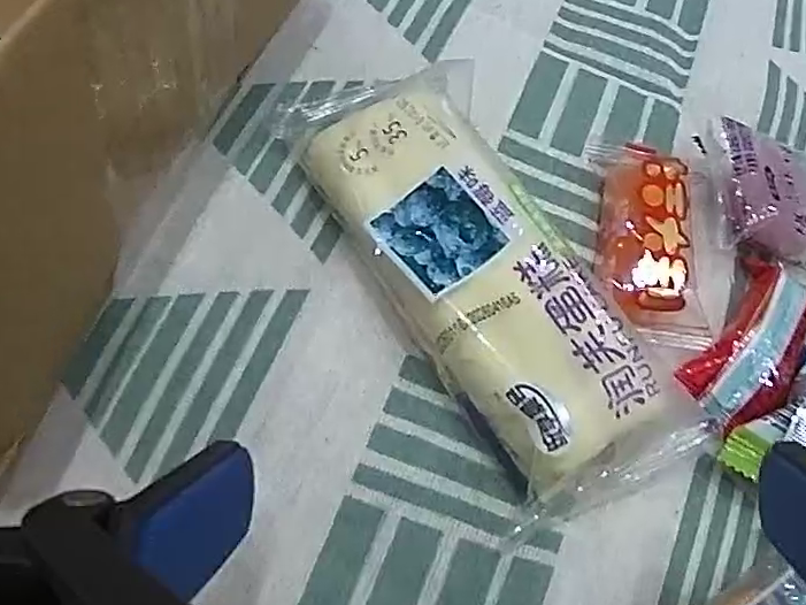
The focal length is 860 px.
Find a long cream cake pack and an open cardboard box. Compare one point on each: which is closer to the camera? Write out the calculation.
Long cream cake pack: at (461, 275), depth ≈ 20.9 cm
Open cardboard box: at (82, 79), depth ≈ 13.8 cm
Compare the depths: 13.8 < 20.9
Answer: open cardboard box
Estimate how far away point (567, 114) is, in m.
0.278
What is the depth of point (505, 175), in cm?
22.0
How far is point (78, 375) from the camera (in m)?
0.190
